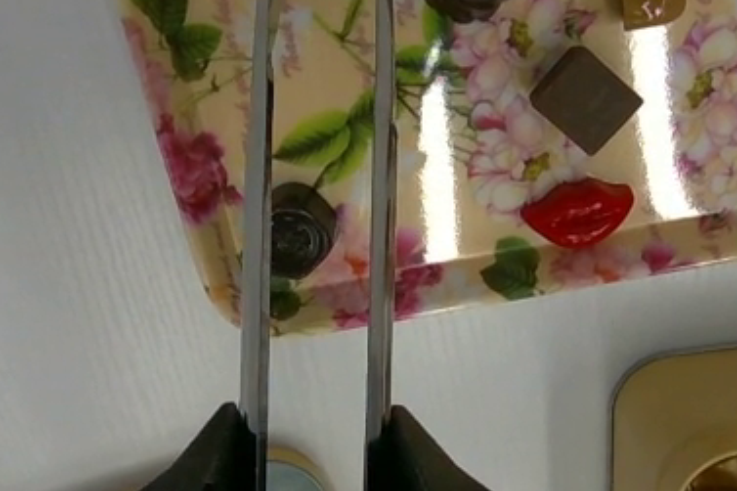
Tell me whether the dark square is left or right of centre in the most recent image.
right
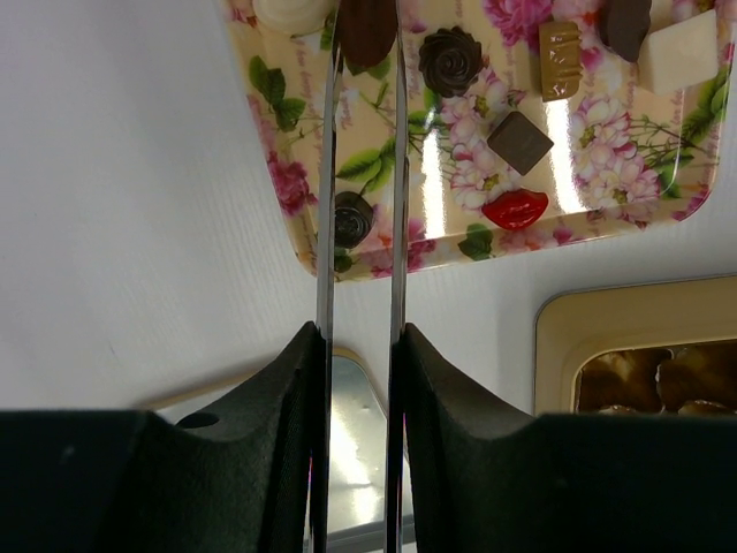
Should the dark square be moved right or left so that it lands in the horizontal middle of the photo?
left
